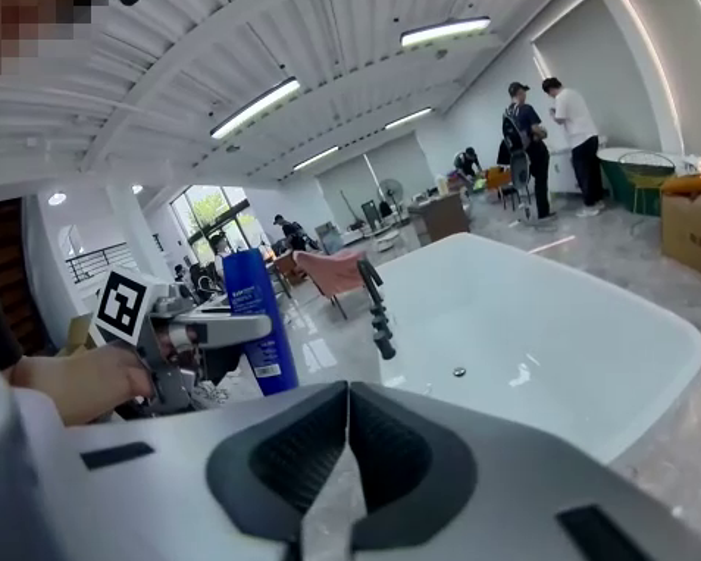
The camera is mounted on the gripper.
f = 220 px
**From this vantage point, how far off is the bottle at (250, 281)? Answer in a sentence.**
The camera sees the bottle at (250, 281) at a depth of 23.8 centimeters.

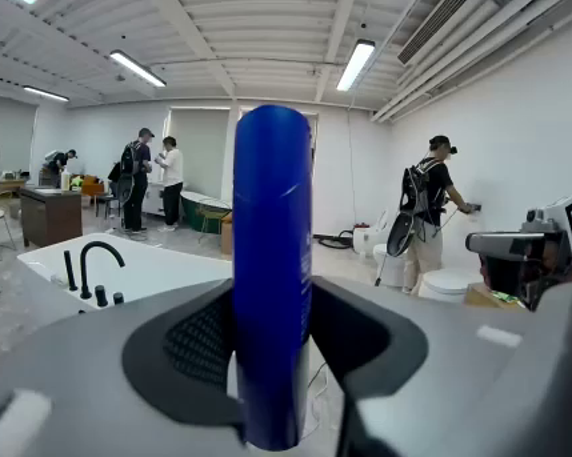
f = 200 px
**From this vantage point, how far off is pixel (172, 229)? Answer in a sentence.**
The camera sees pixel (172, 229) at a depth of 338.8 centimeters.

